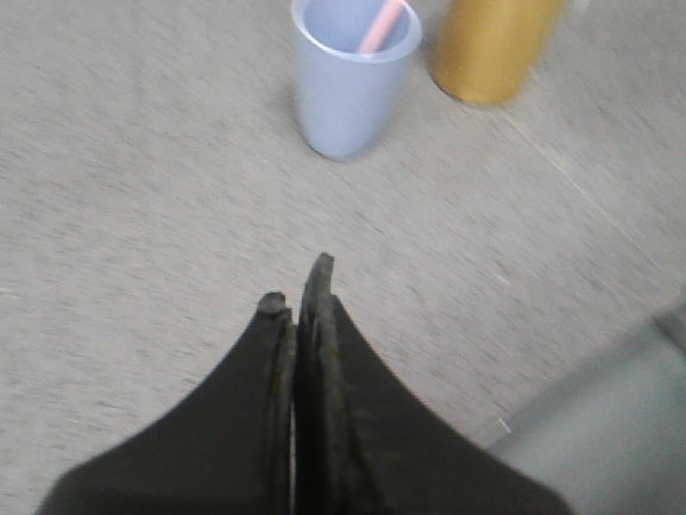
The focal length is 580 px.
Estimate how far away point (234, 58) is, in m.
0.500
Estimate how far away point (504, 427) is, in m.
0.333
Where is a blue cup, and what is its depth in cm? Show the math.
Position in the image: (348, 87)
Edge pixels: (296, 71), (406, 64)
Span in pixels = sqrt((406 - 296)^2 + (71 - 64)^2) = 110 px
True span ≈ 7.1 cm
Depth = focal length * true span / span in pixels = 580 * 7.1 / 110 = 37.4 cm
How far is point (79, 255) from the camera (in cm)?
37.3
